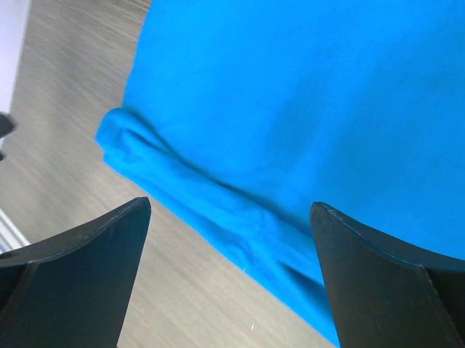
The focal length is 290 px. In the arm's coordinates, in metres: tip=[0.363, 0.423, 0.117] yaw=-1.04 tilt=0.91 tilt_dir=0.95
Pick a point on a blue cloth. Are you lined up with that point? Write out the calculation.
Blue cloth: pixel (267, 108)
Where the gripper would land if lowered vertically: (286, 188)
Error right in the image ≈ -0.017 m
Error up in the image ≈ 0.067 m
Image right, in the arm's axes = (cos(yaw), sin(yaw)) = (cos(-1.04), sin(-1.04)) = (0.506, -0.862)
Image up, in the arm's axes = (-sin(yaw), cos(yaw)) = (0.862, 0.506)
Move = error right * image right + error up * image up = -0.017 * (0.506, -0.862) + 0.067 * (0.862, 0.506) = (0.049, 0.049) m
Target = tip + move = (0.363, 0.423) + (0.049, 0.049) = (0.412, 0.472) m
Distance to move = sqrt(0.049^2 + 0.049^2) = 0.069 m
Lined up (within 0.02 m)? 0.069 >= 0.02, so no
